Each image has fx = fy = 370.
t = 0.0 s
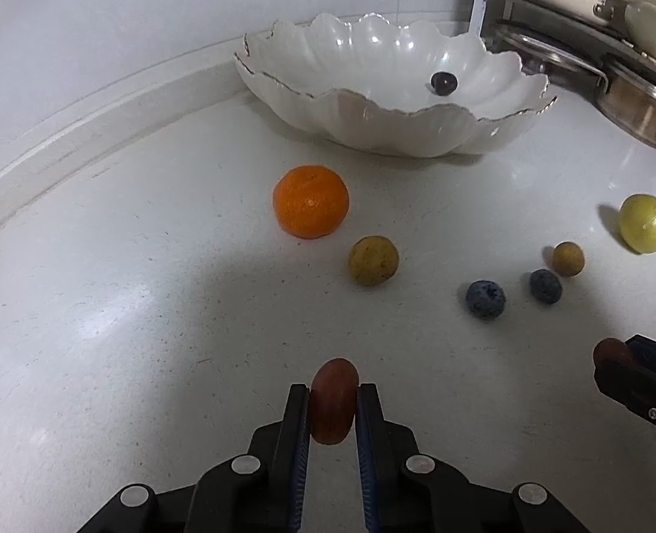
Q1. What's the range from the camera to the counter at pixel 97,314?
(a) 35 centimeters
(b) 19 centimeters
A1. b

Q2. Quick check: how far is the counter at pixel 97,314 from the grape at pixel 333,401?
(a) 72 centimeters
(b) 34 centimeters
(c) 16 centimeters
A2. c

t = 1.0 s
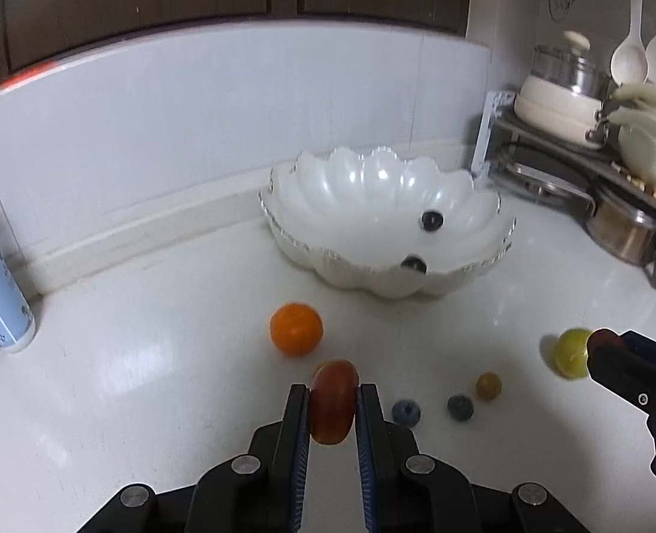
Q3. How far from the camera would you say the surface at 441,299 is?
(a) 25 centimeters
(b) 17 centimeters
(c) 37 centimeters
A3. c

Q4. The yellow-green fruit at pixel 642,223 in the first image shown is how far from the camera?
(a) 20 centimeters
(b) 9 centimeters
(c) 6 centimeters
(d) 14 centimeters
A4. a

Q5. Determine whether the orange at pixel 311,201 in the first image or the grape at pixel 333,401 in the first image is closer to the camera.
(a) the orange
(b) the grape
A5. b

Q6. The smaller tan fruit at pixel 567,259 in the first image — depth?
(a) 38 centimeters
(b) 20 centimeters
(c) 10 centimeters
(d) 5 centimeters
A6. b

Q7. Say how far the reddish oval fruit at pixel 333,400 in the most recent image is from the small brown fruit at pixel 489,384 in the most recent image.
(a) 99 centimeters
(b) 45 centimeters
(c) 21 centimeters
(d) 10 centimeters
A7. c

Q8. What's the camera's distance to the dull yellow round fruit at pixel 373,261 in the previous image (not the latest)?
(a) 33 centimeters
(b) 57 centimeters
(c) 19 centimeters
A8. c

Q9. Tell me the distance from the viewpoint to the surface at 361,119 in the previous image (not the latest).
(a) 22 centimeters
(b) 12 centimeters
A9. a

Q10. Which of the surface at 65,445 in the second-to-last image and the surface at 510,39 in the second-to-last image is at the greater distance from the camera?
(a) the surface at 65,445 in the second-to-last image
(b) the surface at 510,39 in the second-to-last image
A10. b

